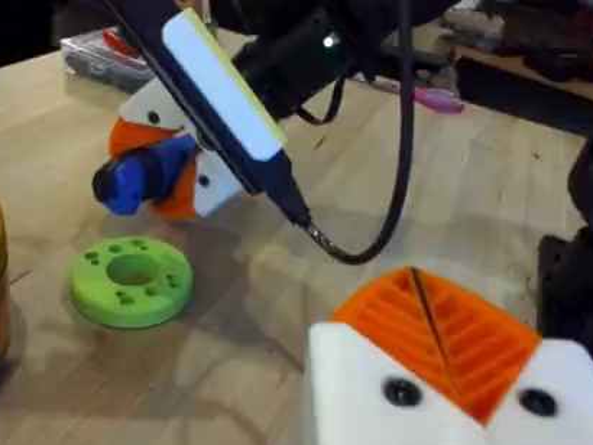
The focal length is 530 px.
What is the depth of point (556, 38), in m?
1.908
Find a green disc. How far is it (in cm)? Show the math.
Position in the image: (132, 272)
Opposite edges: (71, 282), (191, 282)
Span in the image = 191 − 71 = 120 px
True span ≈ 8.4 cm
Depth = focal length × true span / span in the image = 530 × 8.4 / 120 = 37.1 cm
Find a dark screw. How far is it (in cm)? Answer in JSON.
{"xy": [401, 392], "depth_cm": 11.5}
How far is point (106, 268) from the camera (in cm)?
39.1
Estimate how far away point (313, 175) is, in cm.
60.5
